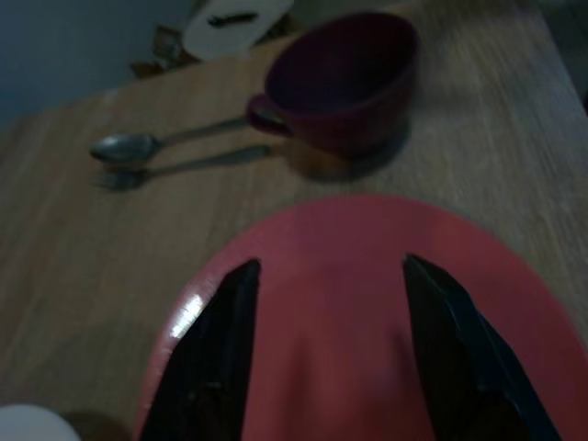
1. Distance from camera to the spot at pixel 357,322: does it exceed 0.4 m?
No
